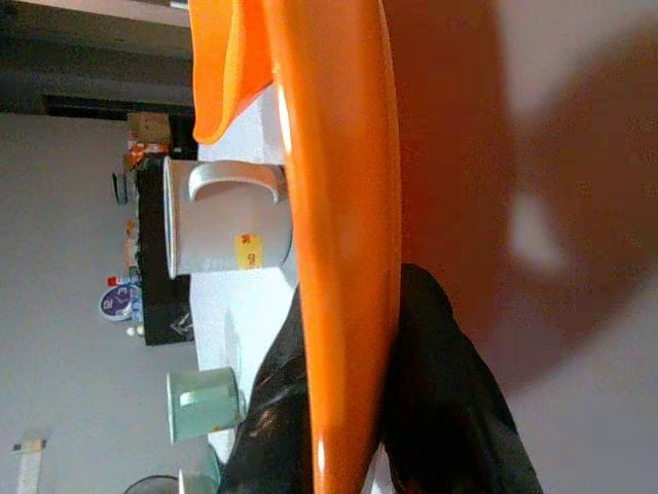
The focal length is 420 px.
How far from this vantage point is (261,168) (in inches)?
10.64

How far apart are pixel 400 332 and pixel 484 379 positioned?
16mm

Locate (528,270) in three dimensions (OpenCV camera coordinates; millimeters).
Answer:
(47, 6, 97)

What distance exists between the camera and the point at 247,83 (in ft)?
0.648

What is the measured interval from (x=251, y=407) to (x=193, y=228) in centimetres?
21.7

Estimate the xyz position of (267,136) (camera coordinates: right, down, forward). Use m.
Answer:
(-0.048, -0.085, 0.331)

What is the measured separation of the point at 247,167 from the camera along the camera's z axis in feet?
0.861

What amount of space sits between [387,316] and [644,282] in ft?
0.179

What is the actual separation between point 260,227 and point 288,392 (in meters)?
0.225

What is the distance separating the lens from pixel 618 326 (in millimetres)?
83

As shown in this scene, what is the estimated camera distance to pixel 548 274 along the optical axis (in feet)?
0.307

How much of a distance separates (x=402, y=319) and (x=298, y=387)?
2.0cm

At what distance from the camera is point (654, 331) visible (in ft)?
0.255

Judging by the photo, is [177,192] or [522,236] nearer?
[522,236]

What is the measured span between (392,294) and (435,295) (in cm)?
2.0

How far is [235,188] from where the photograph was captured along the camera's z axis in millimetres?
270

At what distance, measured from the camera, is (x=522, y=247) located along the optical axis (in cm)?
9.8

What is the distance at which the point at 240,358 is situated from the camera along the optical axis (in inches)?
18.52

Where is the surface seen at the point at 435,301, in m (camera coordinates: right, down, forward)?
(0.020, 0.011, 0.076)
